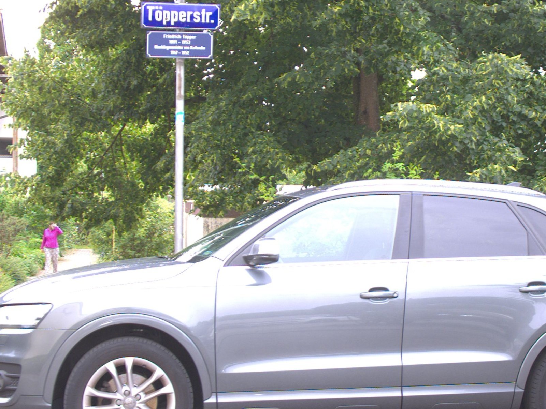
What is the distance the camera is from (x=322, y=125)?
13228 millimetres

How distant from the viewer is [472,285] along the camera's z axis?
652 centimetres

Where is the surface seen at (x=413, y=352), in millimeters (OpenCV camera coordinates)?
(772, 806, 6413)

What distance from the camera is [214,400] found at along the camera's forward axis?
6298mm

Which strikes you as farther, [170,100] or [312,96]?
[170,100]

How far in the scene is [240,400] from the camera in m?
6.32

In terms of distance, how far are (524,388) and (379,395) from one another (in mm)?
810

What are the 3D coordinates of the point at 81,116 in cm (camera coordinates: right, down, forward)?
(-233, -106, 1425)

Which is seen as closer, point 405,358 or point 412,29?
point 405,358

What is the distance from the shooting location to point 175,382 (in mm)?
6332

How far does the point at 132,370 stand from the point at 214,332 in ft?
1.60

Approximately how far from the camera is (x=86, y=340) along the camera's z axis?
623 cm

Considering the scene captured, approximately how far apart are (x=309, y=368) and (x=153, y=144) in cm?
897

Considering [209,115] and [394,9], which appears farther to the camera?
[209,115]

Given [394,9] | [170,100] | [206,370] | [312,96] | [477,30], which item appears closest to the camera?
[206,370]

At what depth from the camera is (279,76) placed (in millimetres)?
12191

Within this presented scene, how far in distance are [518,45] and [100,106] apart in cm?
598

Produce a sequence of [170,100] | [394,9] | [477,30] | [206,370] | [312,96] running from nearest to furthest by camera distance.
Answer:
[206,370]
[394,9]
[477,30]
[312,96]
[170,100]

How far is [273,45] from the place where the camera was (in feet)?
44.4

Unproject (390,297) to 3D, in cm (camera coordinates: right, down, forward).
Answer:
(64, 51, 641)

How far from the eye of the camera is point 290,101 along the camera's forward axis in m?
12.2

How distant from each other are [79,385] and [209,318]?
0.79 m

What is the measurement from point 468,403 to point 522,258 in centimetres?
155
